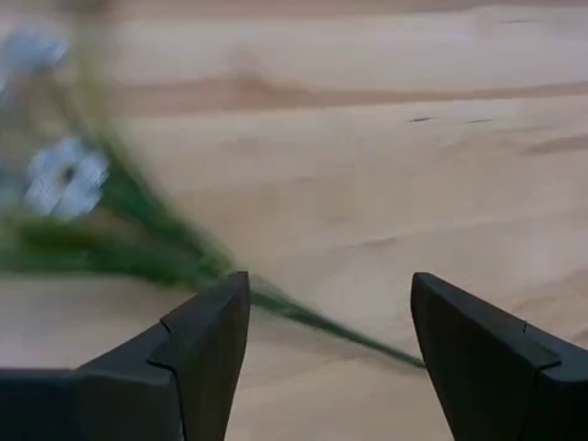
1. At what distance from the camera does the spot at <197, 139> appear?
230 millimeters
2. How far away from the viewer does the thin green stem at <88, 227> sit?
200 millimeters
3. Distance from the spot at <374, 163> to the thin green stem at <88, 227>?
171 millimeters
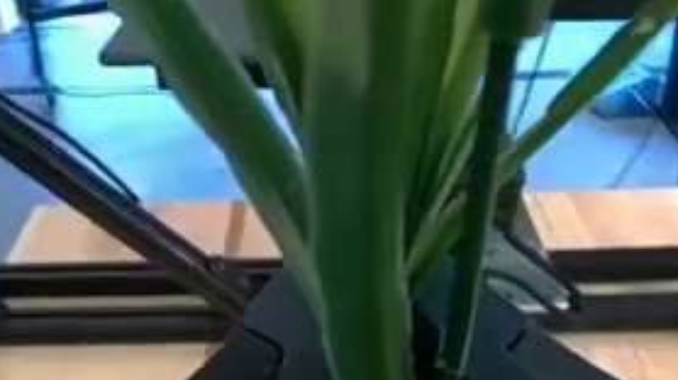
4. At what distance from the camera does the spot at <74, 220> appear?
692 millimeters
5. How far away from the viewer does the spot at <157, 164> sit?
2372 millimeters
6. Distance from the spot at <35, 327> to the spot at <567, 242>?
419 millimeters
